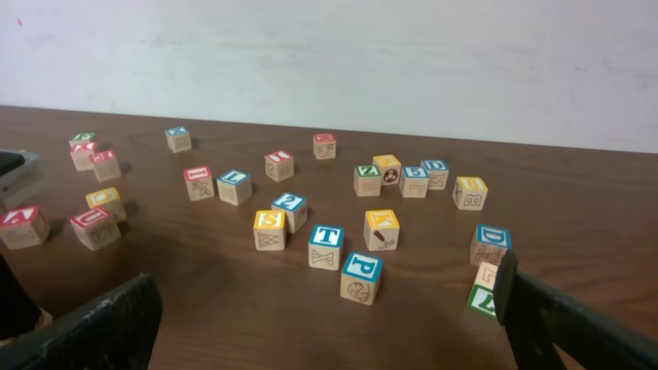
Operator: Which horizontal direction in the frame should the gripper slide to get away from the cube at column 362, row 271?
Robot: left
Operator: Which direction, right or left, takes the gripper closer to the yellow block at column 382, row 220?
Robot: right
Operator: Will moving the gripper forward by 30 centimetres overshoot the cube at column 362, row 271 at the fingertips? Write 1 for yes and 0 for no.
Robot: 1
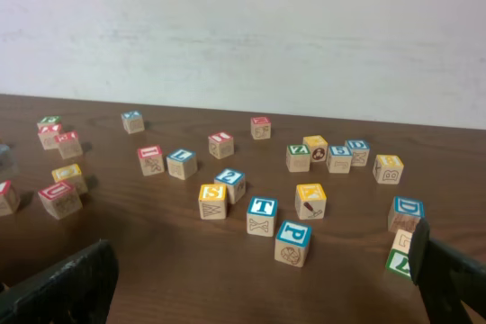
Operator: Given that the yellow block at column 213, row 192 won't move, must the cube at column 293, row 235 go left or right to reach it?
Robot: left
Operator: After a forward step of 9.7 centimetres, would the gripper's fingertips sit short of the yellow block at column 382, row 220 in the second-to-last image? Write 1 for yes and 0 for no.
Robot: 1
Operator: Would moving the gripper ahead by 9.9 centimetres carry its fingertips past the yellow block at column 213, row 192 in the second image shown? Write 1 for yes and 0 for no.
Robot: 0
